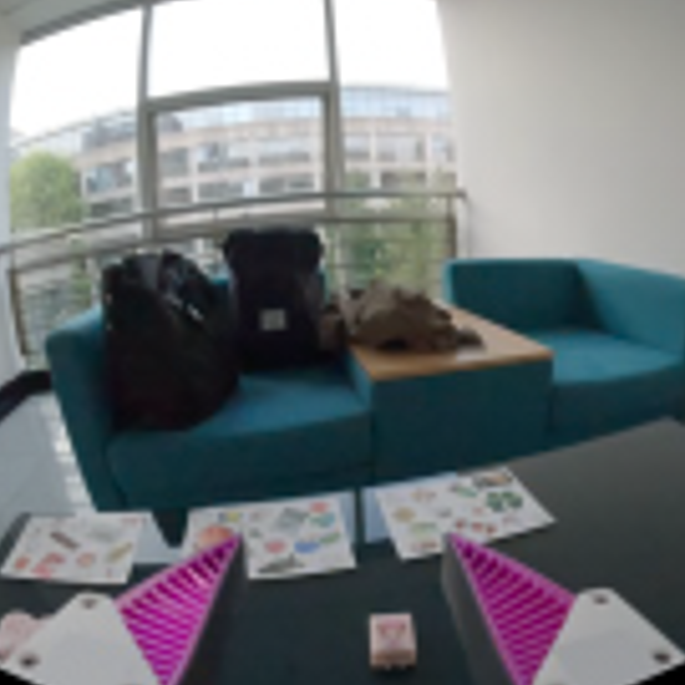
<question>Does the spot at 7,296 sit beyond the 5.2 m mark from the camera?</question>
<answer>nope</answer>
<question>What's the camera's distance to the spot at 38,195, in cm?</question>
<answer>Close to 248.3 cm.</answer>
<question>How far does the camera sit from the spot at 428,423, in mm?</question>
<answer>928 mm.</answer>
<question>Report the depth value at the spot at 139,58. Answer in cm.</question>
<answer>Around 236.3 cm.</answer>
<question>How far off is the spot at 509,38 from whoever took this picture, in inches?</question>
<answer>Depth: 70.1 in.</answer>
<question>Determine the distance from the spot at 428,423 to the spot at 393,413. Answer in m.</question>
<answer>0.086 m</answer>
